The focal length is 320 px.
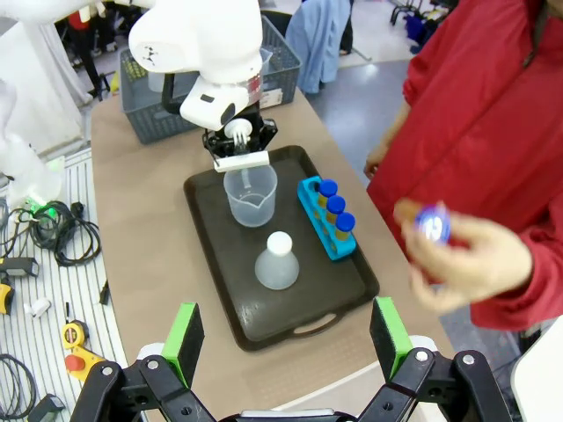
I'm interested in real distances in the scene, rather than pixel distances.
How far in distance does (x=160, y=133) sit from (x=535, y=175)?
2.582ft

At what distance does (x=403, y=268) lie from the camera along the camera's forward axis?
2.054ft

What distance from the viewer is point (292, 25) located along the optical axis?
1.646 meters

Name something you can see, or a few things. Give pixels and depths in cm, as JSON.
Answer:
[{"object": "tray", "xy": [219, 289], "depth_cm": 56.1}]

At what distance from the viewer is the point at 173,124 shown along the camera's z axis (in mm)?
731

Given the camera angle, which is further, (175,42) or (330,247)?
(330,247)

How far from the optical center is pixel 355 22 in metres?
2.777

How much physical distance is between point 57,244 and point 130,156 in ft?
1.103

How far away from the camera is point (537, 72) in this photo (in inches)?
12.50

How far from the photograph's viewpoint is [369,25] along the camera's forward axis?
2.786m

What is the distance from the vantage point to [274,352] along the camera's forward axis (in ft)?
1.785

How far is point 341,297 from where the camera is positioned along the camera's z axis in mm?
592

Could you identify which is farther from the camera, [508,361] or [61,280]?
[508,361]

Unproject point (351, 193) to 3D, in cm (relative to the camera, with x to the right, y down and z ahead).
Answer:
(15.5, -5.2, 70.5)

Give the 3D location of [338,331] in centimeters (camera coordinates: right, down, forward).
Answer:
(10.5, 21.3, 56.5)

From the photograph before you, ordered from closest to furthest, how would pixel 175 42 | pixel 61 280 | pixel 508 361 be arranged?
pixel 175 42, pixel 61 280, pixel 508 361

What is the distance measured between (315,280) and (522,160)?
429mm

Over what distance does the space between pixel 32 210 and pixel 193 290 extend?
595mm
